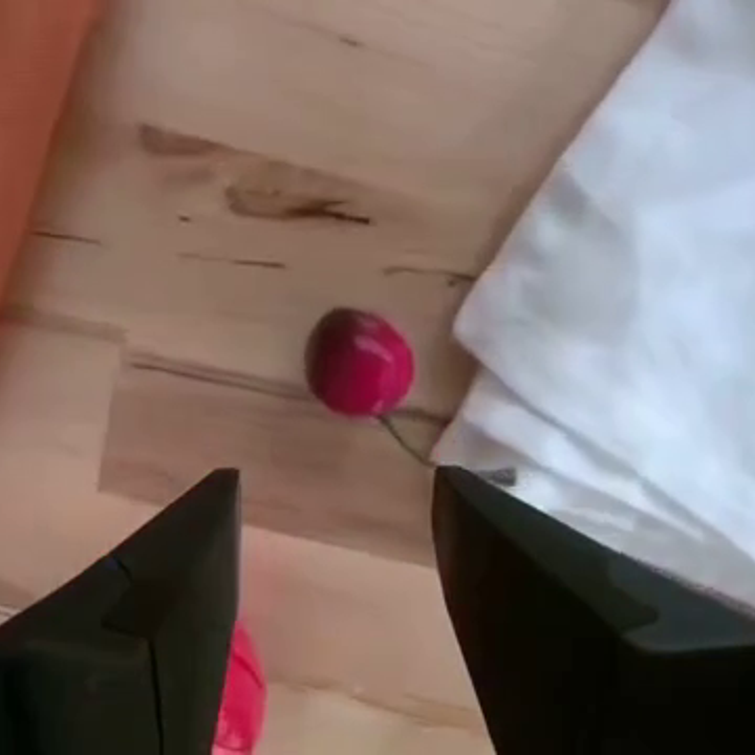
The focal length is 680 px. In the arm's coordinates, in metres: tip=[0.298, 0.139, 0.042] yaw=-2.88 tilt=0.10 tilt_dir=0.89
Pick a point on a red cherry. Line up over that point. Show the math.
Red cherry: pixel (359, 355)
Going straight down, the gripper lands at: (348, 404)
Offset right in the picture ≈ 0.002 m
Offset up in the picture ≈ 0.011 m
Picture right, in the arm's axes = (cos(yaw), sin(yaw)) = (cos(-2.88), sin(-2.88)) = (-0.966, -0.259)
Picture up, in the arm's axes = (-sin(yaw), cos(yaw)) = (0.259, -0.966)
Move = offset right × picture right + offset up × picture up = 0.002 × (-0.966, -0.259) + 0.011 × (0.259, -0.966) = (0.001, -0.011) m
Target = tip + move = (0.298, 0.139) + (0.001, -0.011) = (0.299, 0.128) m
Length of the move = √(0.001² + (-0.011)²) = 0.011 m
Lined up before moving (within 0.02 m)? 0.011 < 0.02, so yes
